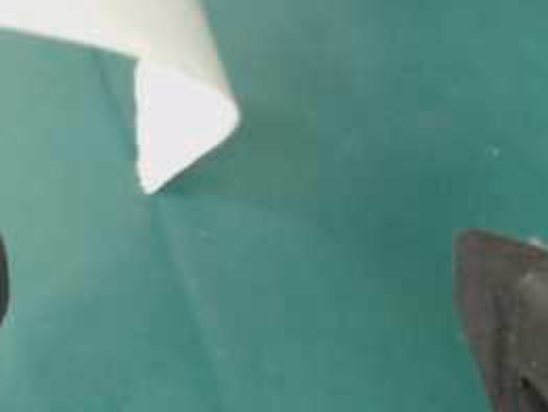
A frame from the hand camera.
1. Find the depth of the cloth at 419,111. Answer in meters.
About 0.423 meters
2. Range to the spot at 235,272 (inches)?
About 14.6 inches
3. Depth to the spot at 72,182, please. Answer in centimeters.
About 39.1 centimeters
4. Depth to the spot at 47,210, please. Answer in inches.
About 15.1 inches
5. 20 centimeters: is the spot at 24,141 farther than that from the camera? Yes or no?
Yes
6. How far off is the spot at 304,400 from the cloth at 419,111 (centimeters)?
About 11.8 centimeters
